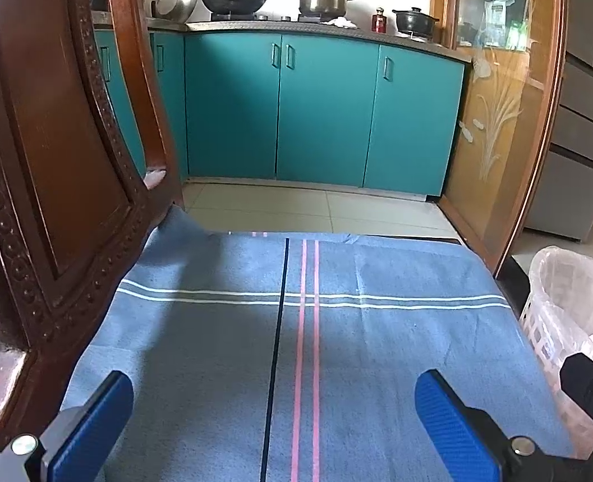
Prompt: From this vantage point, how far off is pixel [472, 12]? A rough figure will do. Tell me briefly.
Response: Pixel [472, 12] sits about 1.3 meters away.

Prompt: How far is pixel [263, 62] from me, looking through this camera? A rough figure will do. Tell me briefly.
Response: Maybe 1.3 meters.

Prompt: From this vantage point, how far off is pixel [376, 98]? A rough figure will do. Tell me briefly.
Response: I'd estimate 1.4 meters.

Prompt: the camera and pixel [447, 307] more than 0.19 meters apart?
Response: Yes

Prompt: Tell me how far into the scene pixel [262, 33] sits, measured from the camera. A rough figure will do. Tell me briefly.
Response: Roughly 1.3 meters from the viewpoint.

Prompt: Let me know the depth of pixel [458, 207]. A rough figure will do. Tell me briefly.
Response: Pixel [458, 207] sits about 1.5 meters away.

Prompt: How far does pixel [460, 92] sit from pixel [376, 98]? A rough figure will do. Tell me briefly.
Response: About 0.4 meters.

